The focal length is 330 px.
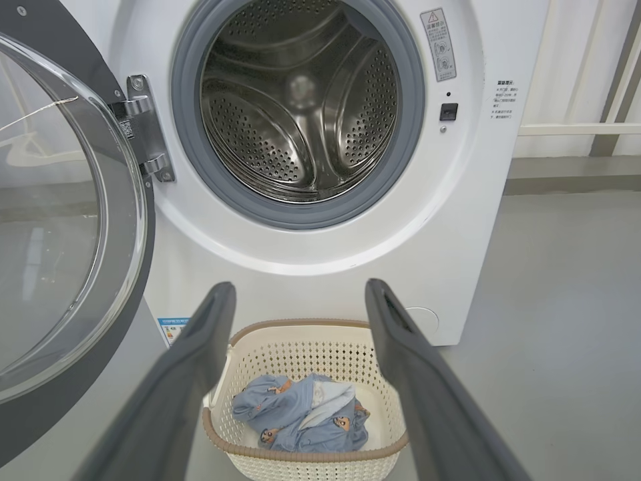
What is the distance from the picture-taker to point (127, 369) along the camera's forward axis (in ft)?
2.113

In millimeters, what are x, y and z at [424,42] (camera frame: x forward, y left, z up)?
(385, -124, 234)

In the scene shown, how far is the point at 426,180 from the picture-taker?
0.479 meters

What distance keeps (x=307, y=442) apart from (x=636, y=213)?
1.335m

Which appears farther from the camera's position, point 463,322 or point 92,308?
point 463,322

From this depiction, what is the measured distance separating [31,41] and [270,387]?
485 mm

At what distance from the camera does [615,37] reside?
1.156m

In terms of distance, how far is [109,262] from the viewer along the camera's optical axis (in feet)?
1.051

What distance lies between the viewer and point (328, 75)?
0.422 metres

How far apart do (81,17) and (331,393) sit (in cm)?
55.5

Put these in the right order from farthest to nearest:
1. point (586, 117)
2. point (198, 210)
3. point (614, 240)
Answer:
point (586, 117) > point (614, 240) > point (198, 210)

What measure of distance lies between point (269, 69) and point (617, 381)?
2.586ft

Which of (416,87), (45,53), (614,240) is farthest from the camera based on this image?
(614,240)

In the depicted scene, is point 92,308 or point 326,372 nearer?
point 92,308

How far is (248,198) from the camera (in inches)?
19.21

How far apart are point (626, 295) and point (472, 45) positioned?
772mm

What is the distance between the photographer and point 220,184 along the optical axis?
1.533 feet

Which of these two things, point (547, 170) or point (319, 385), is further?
point (547, 170)

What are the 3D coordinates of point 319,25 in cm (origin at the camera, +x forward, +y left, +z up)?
(38.4, 0.1, 25.6)

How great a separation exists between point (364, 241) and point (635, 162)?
1526 mm

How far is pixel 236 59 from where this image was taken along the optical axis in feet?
1.306

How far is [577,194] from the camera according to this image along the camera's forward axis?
4.173 ft

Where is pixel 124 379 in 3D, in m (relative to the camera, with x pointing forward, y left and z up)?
(0.622, 0.377, -0.268)
